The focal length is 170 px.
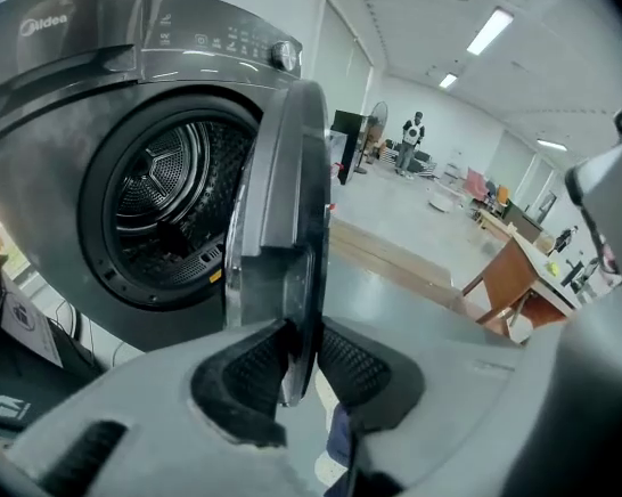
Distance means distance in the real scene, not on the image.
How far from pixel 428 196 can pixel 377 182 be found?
125.7cm

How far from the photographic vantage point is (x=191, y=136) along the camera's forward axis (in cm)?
52.7

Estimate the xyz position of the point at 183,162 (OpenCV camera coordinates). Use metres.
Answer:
(-0.535, -0.362, 0.565)

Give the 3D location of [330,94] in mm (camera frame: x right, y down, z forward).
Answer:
(371, -2462, 2163)

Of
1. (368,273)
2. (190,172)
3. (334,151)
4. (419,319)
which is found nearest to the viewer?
(190,172)

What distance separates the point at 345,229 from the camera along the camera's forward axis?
59.04 inches

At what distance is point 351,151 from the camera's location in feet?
7.359

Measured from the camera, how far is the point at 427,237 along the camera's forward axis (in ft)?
6.348

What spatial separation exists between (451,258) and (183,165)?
2.483 meters

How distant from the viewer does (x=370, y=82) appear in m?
3.439

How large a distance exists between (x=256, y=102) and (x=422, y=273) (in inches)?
56.58

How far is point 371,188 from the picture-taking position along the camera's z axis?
2.763 metres

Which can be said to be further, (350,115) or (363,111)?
(363,111)

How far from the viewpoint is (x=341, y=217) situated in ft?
6.016

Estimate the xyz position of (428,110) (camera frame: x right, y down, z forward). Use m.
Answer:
(3.461, -3.839, 3.540)

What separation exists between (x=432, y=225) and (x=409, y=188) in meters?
1.423

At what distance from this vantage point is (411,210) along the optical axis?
245.3cm

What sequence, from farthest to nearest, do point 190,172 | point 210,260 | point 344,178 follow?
point 344,178 > point 190,172 > point 210,260

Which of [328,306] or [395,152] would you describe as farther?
[395,152]

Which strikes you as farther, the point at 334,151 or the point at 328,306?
the point at 334,151

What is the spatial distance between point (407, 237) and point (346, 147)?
4.901 feet

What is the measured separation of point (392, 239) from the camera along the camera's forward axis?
169.5 cm

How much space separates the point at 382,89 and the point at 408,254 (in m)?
5.088
